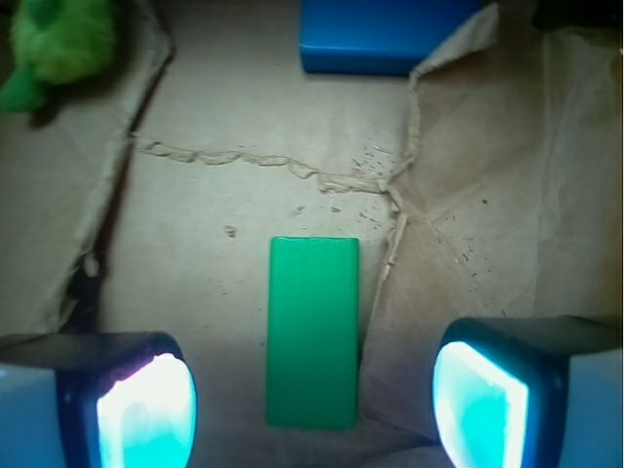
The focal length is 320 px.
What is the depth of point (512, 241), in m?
0.107
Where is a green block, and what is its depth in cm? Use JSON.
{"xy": [313, 331], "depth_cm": 10.2}
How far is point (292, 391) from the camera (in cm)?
10.0
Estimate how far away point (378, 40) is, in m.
0.104
